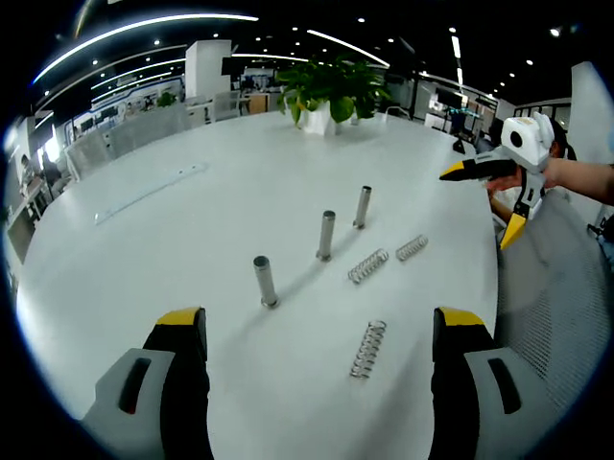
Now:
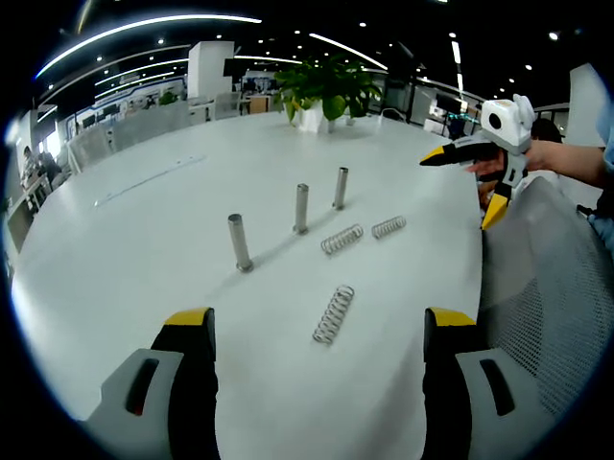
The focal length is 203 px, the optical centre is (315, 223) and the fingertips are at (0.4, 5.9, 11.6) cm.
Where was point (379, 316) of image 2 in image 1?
[409, 346]
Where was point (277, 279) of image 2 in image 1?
[306, 315]
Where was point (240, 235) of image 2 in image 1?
[267, 277]
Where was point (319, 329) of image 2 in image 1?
[356, 367]
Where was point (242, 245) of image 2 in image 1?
[269, 286]
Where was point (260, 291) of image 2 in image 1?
[289, 329]
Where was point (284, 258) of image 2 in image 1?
[310, 290]
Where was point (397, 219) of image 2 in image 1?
[420, 239]
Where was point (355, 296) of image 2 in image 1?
[386, 329]
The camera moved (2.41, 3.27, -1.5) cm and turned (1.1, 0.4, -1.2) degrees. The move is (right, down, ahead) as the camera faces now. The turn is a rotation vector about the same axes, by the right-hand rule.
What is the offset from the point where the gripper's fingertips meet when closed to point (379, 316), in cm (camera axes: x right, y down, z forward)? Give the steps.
Same point in image 1: (409, 346)
Lens distortion: too large to triangulate
Estimated depth ≈ 15.4 cm
Right of the camera ≈ 5.5 cm
Down from the camera ≈ 8.0 cm
From the fingertips = (right, down, depth) - fingertips = (5.5, 8.0, 15.4) - (0.4, 5.9, 11.6) = (5.1, 2.1, 3.8) cm
Between the fingers? no
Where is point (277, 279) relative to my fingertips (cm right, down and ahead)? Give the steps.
Same point in image 1: (306, 315)
Lens distortion: too large to triangulate
Estimated depth ≈ 18.0 cm
Right of the camera ≈ -3.5 cm
Down from the camera ≈ 5.2 cm
From the fingertips = (right, down, depth) - fingertips = (-3.5, 5.2, 18.0) - (0.4, 5.9, 11.6) = (-3.9, -0.7, 6.4) cm
Between the fingers? no
